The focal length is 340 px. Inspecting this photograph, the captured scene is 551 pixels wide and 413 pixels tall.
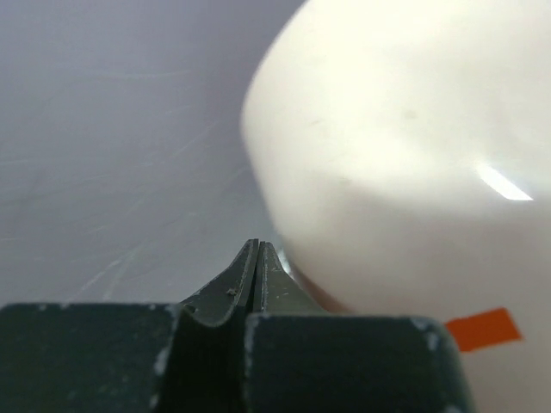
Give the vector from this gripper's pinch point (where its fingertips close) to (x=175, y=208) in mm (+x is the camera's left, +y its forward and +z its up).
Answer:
(54, 53, 18)

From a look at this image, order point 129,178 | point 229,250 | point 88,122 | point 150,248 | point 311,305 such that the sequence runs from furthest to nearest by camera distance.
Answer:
1. point 229,250
2. point 150,248
3. point 129,178
4. point 88,122
5. point 311,305

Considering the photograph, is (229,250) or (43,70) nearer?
(43,70)

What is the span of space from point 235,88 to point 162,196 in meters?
0.081

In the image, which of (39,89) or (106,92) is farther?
(106,92)

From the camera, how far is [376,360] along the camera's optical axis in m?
0.031

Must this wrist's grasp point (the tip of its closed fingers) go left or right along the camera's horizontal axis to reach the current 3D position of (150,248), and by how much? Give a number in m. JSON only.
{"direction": "left", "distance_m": 0.067}

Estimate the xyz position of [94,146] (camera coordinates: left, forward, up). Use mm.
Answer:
(78, 144, 27)

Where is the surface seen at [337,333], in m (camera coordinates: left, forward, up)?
(-0.006, 0.032, -0.012)

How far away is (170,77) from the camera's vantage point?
0.164m

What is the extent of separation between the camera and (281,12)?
0.218 meters

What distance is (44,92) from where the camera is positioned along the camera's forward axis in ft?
0.394

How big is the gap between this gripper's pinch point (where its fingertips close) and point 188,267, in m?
0.109

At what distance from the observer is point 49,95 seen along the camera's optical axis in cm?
12.2

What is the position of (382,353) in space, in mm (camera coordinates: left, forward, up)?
(-10, 31, -13)

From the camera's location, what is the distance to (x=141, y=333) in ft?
0.106

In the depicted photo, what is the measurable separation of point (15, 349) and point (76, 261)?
14.6 centimetres

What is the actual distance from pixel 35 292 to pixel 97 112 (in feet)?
0.275

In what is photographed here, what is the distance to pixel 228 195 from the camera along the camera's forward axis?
247 mm

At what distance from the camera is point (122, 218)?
0.565 ft

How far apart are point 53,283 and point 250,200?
0.504ft

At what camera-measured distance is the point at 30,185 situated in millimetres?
128

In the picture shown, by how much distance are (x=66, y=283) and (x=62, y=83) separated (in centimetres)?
9.2

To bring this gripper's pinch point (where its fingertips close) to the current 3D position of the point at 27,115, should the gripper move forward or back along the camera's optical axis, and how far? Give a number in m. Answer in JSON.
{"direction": "back", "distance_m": 0.031}

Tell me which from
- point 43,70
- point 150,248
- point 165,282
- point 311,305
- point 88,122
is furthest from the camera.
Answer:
point 165,282

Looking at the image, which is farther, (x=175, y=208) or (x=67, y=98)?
(x=175, y=208)

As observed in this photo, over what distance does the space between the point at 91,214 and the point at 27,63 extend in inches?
2.67
